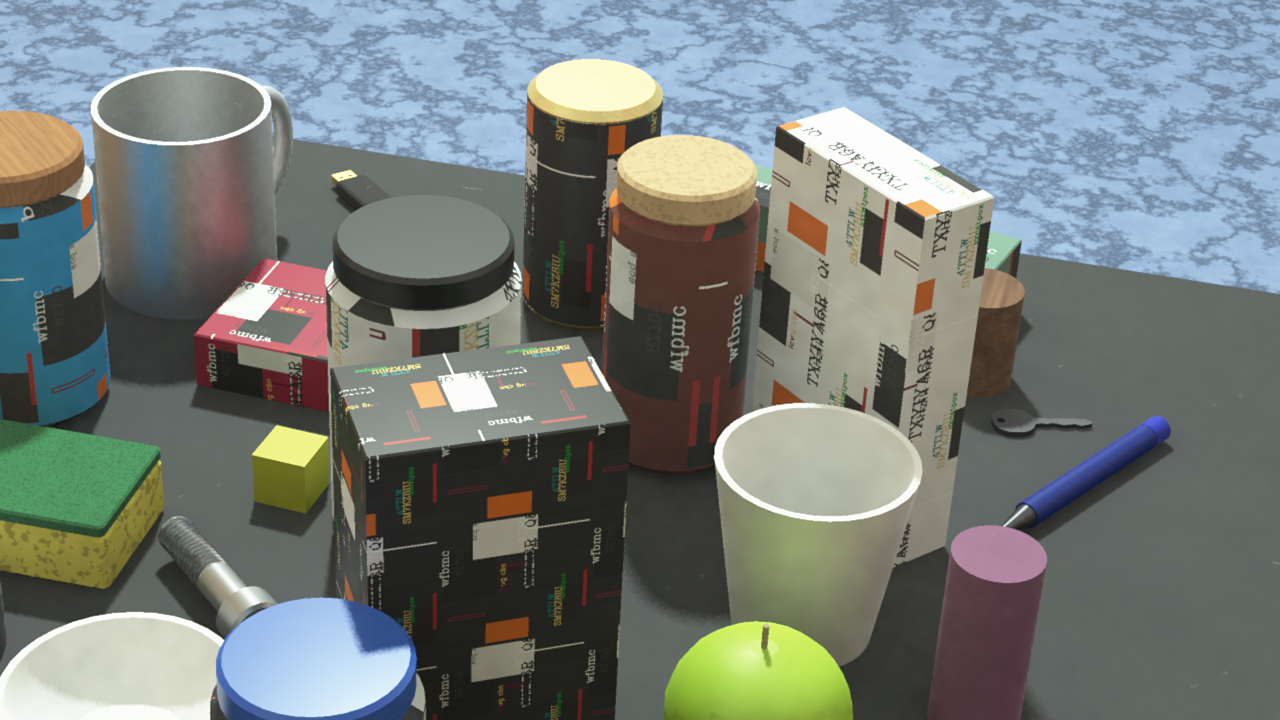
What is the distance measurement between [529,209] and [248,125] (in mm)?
142

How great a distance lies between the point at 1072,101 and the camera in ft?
11.858

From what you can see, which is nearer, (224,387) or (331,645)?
(331,645)

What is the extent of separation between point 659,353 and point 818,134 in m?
0.124

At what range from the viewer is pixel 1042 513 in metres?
1.051

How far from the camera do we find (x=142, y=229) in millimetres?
1149

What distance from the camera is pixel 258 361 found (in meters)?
1.105

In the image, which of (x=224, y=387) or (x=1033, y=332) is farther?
(x=1033, y=332)

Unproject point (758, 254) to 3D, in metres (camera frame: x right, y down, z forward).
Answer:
(0.062, -0.055, 1.236)

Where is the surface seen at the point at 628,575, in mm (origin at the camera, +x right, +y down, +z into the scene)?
(-5, 93, 1012)

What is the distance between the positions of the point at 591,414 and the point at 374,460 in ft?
0.262

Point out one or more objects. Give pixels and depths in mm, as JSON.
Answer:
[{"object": "cube", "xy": [290, 469], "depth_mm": 1030}, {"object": "jar", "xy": [680, 296], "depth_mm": 1021}]

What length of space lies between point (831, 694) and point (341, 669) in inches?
7.46

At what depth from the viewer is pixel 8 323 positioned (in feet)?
3.435

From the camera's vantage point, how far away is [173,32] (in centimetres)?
367.7

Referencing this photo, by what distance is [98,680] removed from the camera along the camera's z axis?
0.922m

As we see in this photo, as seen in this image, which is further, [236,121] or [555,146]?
[236,121]

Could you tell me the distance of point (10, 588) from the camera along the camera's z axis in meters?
0.985
